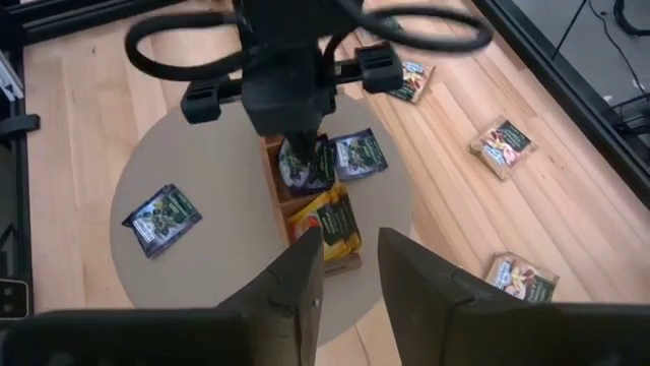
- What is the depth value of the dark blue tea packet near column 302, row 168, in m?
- 0.369 metres.
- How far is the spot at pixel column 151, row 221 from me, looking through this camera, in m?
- 0.401 metres.
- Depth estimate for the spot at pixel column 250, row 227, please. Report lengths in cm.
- 40.3 centimetres.
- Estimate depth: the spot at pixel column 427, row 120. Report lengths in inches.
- 18.1 inches.
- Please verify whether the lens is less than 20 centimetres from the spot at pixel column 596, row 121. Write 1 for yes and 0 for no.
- 0
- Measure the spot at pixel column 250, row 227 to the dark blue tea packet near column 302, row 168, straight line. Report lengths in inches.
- 4.0 inches.
